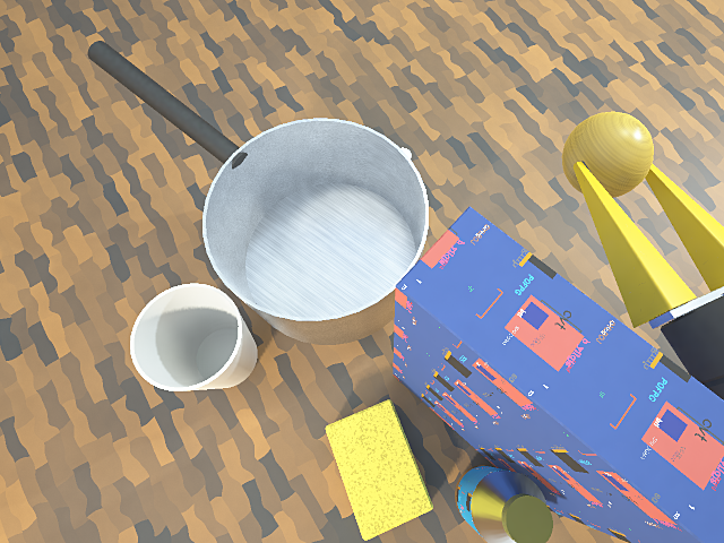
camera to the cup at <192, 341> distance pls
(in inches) About 19.5 inches from the camera.
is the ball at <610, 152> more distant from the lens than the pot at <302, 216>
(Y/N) N
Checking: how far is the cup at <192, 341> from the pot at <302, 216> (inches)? Best guess: 6.9 inches.
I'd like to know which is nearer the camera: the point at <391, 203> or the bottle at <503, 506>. Going with the bottle at <503, 506>.
